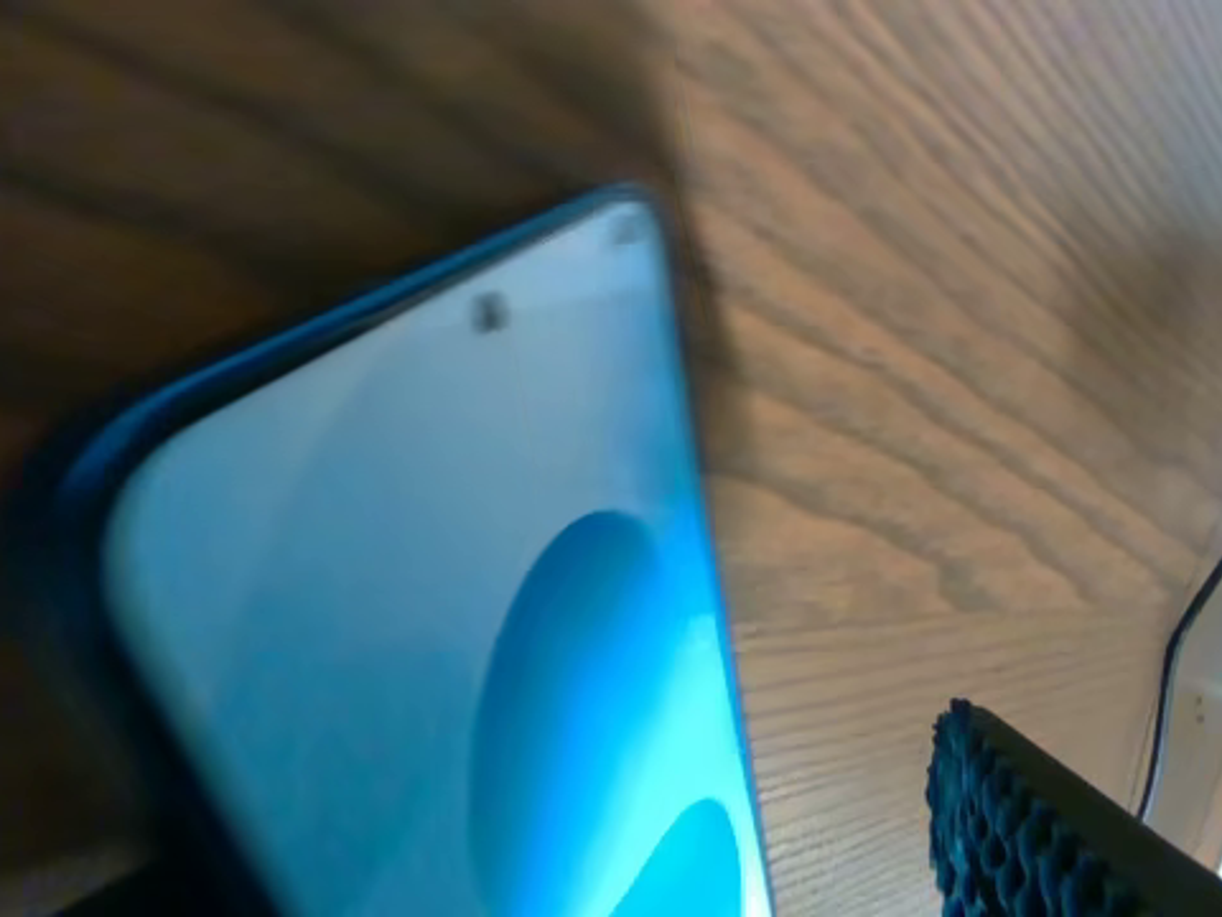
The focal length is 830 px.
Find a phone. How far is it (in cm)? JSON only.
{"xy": [372, 584], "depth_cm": 7.3}
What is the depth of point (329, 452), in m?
0.069
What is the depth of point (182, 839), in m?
0.064
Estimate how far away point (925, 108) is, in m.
0.144
